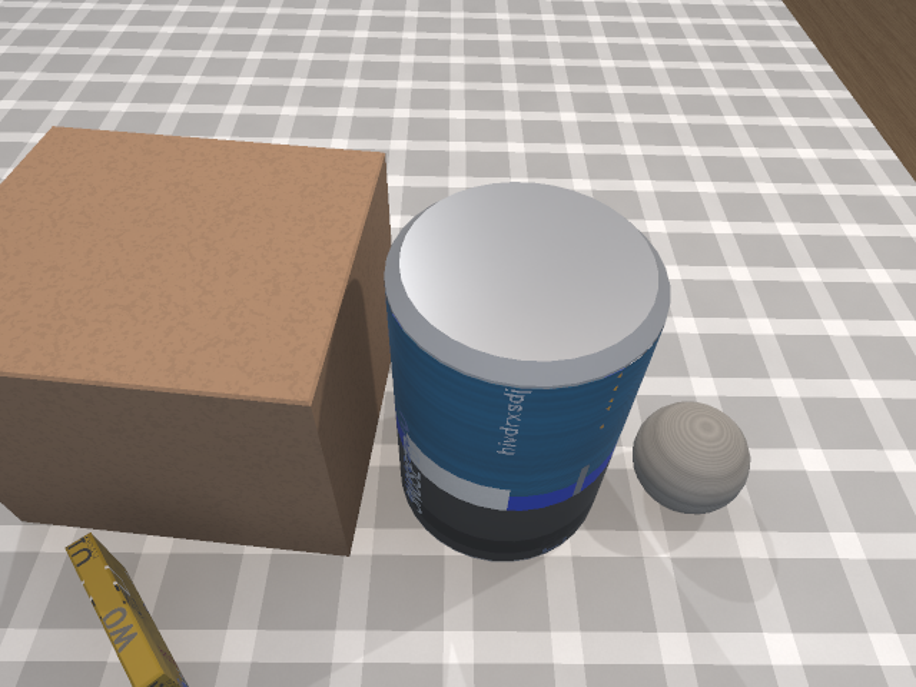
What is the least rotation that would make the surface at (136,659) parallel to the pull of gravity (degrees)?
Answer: 90°.
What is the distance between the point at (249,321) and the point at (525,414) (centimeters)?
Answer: 7.7 centimeters.
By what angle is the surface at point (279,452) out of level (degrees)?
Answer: 90°.
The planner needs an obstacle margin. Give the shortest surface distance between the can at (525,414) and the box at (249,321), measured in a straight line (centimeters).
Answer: 1.2 centimeters.
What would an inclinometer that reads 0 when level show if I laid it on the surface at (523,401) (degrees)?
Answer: 90°.
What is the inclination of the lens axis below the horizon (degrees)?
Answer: 50°.
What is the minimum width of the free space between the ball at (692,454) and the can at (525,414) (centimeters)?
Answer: 1.1 centimeters.
